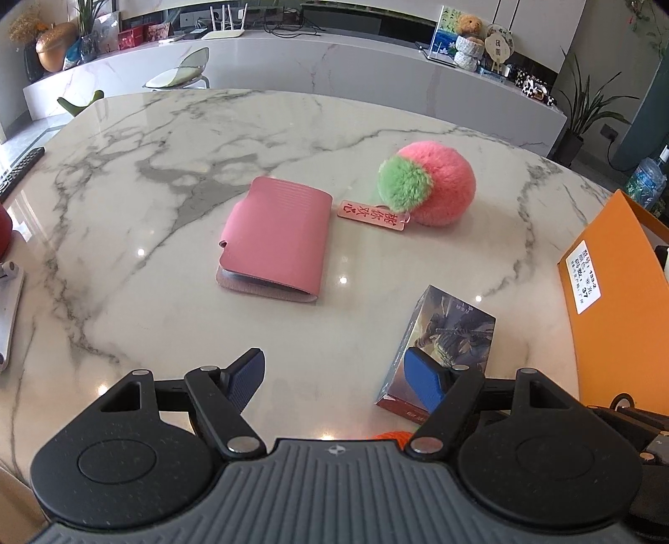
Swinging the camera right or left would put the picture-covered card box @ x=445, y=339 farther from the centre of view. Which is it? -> Left.
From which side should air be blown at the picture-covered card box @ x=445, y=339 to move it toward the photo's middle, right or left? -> Right.
